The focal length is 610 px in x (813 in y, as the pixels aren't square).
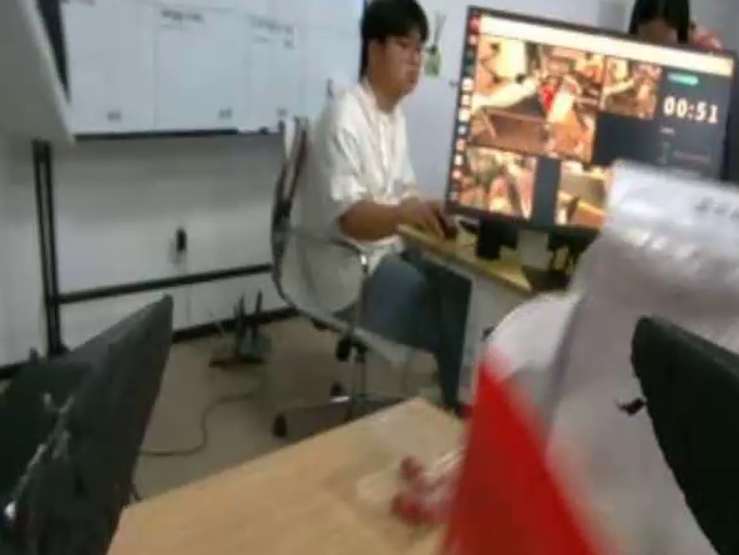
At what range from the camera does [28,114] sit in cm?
148.5

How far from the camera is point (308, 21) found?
3.214m

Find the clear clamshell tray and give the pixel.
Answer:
[416,485]

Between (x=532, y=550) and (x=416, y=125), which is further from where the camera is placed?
(x=416, y=125)

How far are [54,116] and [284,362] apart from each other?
6.083 feet

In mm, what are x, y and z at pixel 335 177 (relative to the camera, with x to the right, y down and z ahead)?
(-120, -255, 2113)

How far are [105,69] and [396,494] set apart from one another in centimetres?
231.1

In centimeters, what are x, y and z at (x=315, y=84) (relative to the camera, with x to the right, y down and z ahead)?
(-29.5, -77.6, 332.9)

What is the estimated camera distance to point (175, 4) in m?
2.701

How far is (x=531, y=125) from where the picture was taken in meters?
1.510

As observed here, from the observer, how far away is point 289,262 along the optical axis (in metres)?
2.364

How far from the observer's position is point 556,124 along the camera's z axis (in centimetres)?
150.7

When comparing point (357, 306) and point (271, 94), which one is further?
point (271, 94)

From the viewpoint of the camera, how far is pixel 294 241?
7.646 ft

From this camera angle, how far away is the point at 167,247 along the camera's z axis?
9.980ft

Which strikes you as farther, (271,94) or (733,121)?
(271,94)

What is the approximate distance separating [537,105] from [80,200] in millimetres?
2091

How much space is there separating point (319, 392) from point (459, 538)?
2.742 metres
